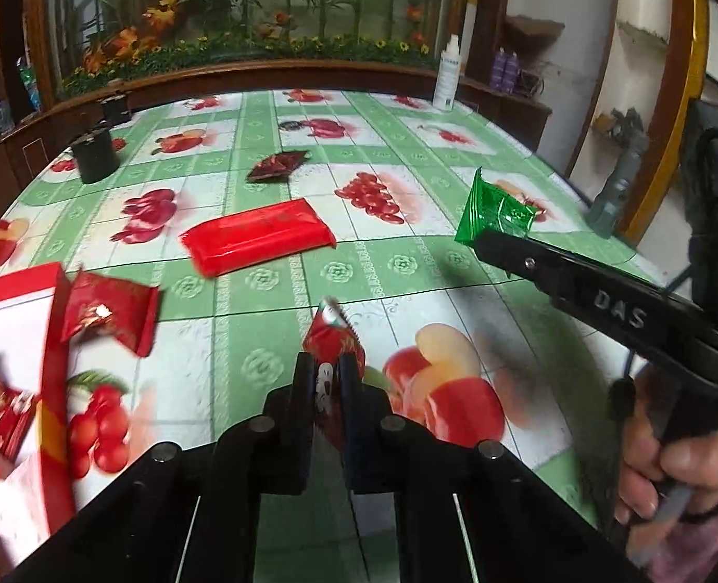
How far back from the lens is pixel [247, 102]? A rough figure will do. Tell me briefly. The depth is 493 mm.
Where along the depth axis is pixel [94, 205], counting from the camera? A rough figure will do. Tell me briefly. 244 mm from the camera.
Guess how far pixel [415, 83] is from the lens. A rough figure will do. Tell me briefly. Roughly 1190 mm from the viewpoint.
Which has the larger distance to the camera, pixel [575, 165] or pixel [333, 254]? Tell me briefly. My answer is pixel [575, 165].
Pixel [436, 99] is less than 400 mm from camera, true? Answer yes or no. no
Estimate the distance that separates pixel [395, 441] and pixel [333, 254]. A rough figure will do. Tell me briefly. My estimate is 177 mm.
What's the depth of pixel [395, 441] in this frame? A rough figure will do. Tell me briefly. I'd say 73 mm.
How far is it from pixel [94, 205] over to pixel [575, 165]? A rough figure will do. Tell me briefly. Around 1526 mm, point to point.
